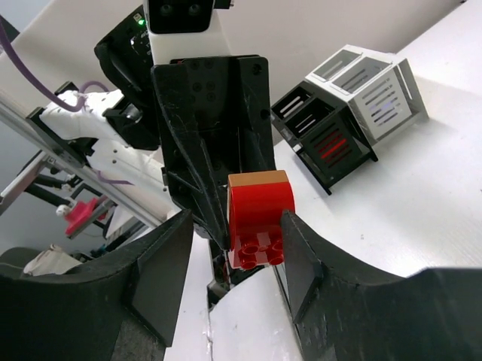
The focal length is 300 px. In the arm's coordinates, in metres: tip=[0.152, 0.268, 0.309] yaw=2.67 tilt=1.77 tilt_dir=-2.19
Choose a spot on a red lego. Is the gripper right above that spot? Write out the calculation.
Red lego: at (260, 218)
Spot straight below the gripper: (253, 233)
Error right in the picture ~ 0.010 m
Error up in the picture ~ -0.002 m
Picture right, in the arm's axes = (cos(yaw), sin(yaw)) = (cos(2.67), sin(2.67)) = (-0.891, 0.454)
Picture up, in the arm's axes = (-sin(yaw), cos(yaw)) = (-0.454, -0.891)
Move = error right * picture right + error up * picture up = 0.010 * (-0.891, 0.454) + (-0.002) * (-0.454, -0.891) = (-0.008, 0.006) m
Target = tip + move = (0.152, 0.268) + (-0.008, 0.006) = (0.144, 0.274) m
Distance to move = sqrt((-0.008)**2 + 0.006**2) = 0.010 m
Lined up (within 0.02 m)? 0.010 < 0.02, so yes
